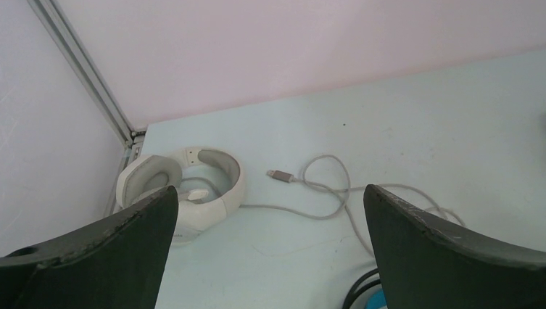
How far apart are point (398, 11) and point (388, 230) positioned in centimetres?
65.6

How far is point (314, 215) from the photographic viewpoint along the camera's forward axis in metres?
0.506

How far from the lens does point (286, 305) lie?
416 mm

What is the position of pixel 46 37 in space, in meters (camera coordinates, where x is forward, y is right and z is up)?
(0.560, -0.408, 0.211)

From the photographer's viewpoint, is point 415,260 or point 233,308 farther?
point 233,308

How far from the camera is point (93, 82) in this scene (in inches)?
25.87

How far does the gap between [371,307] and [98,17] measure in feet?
2.206

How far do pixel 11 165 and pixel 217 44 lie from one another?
41.1 cm

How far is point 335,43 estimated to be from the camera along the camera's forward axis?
26.62 inches

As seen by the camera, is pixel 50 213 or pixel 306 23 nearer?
pixel 50 213

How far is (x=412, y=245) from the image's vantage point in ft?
0.314

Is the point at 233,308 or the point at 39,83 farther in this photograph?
the point at 39,83

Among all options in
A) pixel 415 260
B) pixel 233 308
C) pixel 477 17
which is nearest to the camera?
pixel 415 260

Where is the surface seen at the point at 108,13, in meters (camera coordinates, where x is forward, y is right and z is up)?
(0.586, -0.310, 0.266)

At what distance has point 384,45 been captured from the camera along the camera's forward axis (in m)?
0.690

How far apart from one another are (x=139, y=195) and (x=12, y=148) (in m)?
0.186

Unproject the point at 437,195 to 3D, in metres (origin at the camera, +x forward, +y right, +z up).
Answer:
(0.499, 0.266, -0.066)

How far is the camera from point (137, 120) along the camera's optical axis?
75.7 cm

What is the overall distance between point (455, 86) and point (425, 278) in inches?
28.56

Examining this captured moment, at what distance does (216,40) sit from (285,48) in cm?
14.6

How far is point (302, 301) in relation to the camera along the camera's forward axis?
0.416 m

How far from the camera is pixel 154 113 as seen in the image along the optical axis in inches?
29.51

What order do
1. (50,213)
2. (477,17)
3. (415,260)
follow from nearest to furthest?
(415,260), (50,213), (477,17)
